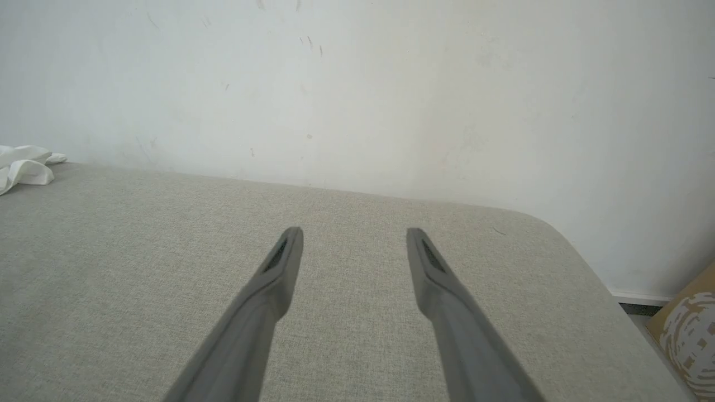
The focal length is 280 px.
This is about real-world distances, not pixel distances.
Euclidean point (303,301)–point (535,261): 29 cm
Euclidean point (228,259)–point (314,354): 14 cm
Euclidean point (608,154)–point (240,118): 68 cm
